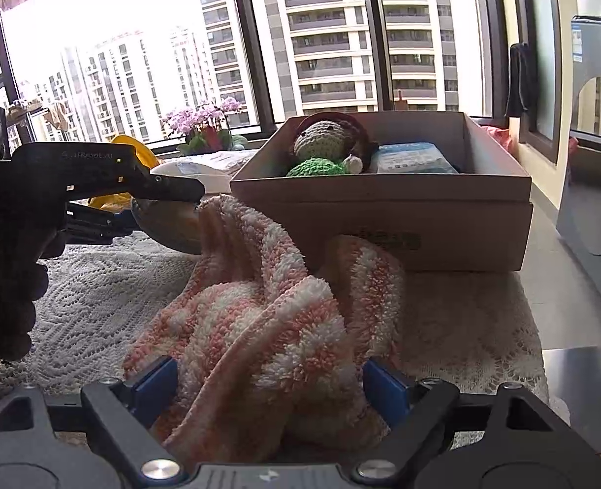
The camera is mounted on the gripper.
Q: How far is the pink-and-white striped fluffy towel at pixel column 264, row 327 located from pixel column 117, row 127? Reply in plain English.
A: ~2604 millimetres
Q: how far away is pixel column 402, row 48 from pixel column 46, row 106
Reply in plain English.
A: My estimate is 2252 millimetres.
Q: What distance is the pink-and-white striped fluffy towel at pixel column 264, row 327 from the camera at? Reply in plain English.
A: It's roughly 115 millimetres from the lens.
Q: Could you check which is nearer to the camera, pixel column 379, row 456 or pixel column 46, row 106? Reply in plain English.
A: pixel column 379, row 456
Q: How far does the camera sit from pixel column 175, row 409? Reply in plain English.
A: Roughly 115 millimetres from the viewpoint.
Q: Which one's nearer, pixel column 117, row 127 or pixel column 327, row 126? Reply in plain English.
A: Pixel column 327, row 126 is nearer the lens.
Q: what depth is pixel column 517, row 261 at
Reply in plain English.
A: 221 millimetres, roughly.
